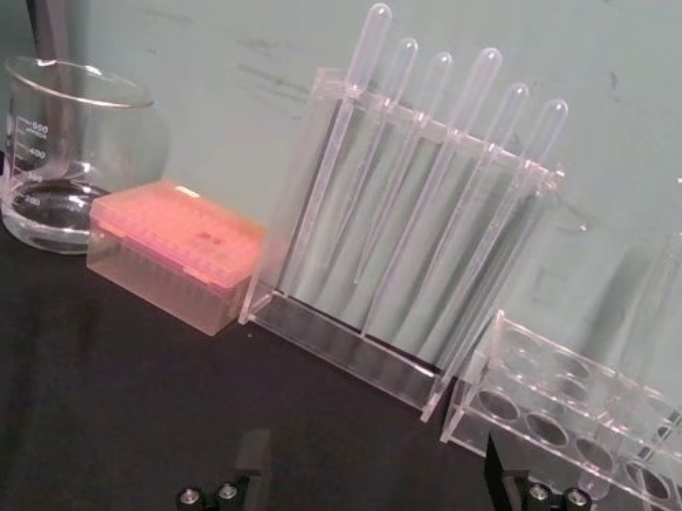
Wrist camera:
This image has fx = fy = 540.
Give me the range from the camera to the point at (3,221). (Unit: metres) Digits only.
0.399
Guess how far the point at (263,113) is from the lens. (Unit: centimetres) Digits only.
41.5
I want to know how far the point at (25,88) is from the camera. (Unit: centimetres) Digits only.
34.4
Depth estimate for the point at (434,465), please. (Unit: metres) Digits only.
0.331
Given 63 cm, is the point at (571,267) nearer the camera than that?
Yes
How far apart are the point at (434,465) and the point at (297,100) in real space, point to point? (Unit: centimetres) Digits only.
27.1
